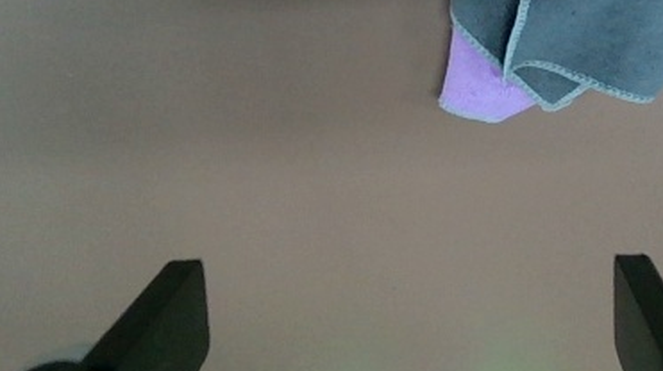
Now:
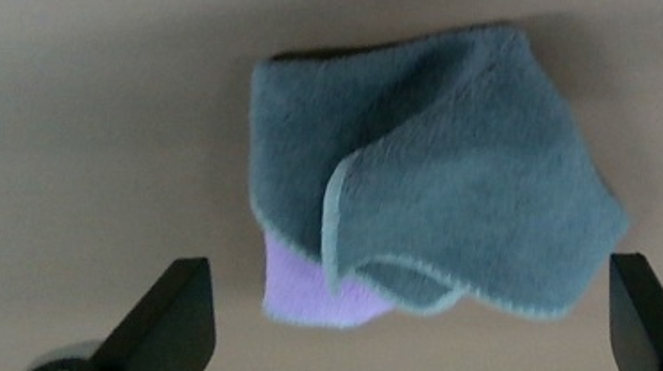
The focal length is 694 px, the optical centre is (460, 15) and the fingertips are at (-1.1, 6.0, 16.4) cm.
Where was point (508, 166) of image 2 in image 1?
out of view
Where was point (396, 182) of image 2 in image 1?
out of view
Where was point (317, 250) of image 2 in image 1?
[501, 48]
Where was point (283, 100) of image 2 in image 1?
out of view
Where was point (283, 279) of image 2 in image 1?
[461, 79]
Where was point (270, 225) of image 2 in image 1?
[467, 34]
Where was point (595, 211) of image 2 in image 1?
out of view
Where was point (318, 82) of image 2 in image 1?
out of view
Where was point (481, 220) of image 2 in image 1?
[606, 33]
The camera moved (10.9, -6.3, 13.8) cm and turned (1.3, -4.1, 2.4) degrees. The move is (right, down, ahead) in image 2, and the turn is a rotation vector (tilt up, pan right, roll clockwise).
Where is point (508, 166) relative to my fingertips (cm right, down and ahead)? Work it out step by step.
In image 1: out of view, so can't triangulate
Estimated depth ≈ 25.6 cm
Right of the camera = (x − centre x) × depth ÷ focal length = (508 − 460) × 25.6 ÷ 694 = 1.8 cm
Down from the camera = (y − centre y) × depth ÷ focal length = (166 − 15) × 25.6 ÷ 694 = 5.6 cm
From the fingertips = (right, down, depth) − fingertips = (1.8, 5.6, 25.6) − (-1.1, 6.0, 16.4) = (2.9, -0.4, 9.2) cm
Between the fingers? no
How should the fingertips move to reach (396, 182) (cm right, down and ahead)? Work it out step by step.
In image 1: out of view, so can't triangulate
Estimated depth ≈ 25.1 cm
Right of the camera = (x − centre x) × depth ÷ focal length = (396 − 460) × 25.1 ÷ 694 = -2.3 cm
Down from the camera = (y − centre y) × depth ÷ focal length = (182 − 15) × 25.1 ÷ 694 = 6.0 cm
From the fingertips = (right, down, depth) − fingertips = (-2.3, 6.0, 25.1) − (-1.1, 6.0, 16.4) = (-1.2, 0.0, 8.7) cm
Between the fingers? no
